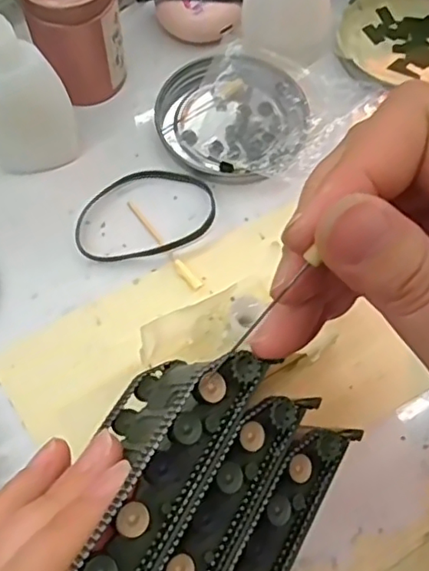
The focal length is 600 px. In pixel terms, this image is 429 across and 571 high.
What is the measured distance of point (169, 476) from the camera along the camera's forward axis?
0.15 metres

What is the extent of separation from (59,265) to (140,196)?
5.4cm

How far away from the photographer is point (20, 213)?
0.30 meters

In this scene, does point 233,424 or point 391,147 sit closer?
point 391,147

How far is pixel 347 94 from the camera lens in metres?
0.32

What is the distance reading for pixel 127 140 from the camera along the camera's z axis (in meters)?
0.32

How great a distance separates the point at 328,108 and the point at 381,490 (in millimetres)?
192

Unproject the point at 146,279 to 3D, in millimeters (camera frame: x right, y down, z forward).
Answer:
(-32, -3, 283)

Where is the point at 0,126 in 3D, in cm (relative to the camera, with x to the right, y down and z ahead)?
(-10.0, -7.4, 27.9)

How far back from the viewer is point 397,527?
240 mm

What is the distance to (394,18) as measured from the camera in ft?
1.18

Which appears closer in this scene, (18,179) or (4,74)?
(4,74)

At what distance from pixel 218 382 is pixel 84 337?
0.425 feet

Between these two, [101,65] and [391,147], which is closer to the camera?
[391,147]

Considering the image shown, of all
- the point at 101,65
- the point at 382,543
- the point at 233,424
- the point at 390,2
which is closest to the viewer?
the point at 233,424

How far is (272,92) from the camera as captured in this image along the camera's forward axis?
13.02 inches

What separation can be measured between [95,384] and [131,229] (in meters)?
0.08

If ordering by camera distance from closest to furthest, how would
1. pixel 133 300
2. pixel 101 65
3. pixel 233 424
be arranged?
pixel 233 424, pixel 133 300, pixel 101 65

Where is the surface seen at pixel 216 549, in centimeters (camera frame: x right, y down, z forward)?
(0.1, 6.7, 15.1)

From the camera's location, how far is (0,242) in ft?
0.94

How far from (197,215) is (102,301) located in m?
0.06

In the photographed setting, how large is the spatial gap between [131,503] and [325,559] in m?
0.13

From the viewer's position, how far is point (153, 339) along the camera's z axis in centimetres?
22.7
